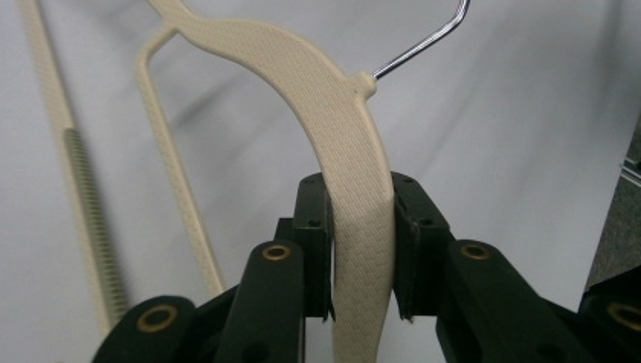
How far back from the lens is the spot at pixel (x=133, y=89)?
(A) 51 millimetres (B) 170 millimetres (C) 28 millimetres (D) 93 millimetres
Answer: (B) 170 millimetres
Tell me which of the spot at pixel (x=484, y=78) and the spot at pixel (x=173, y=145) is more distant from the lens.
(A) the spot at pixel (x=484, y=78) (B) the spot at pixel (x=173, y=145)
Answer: (A) the spot at pixel (x=484, y=78)
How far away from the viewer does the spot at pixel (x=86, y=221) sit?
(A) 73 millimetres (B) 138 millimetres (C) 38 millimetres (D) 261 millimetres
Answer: (B) 138 millimetres
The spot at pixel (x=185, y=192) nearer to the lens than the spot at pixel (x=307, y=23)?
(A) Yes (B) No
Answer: (A) Yes
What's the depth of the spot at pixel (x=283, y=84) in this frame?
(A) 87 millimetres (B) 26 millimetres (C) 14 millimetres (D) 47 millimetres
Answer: (A) 87 millimetres
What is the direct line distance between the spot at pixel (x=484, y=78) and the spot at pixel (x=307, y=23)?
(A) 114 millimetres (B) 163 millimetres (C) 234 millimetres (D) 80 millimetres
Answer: (A) 114 millimetres
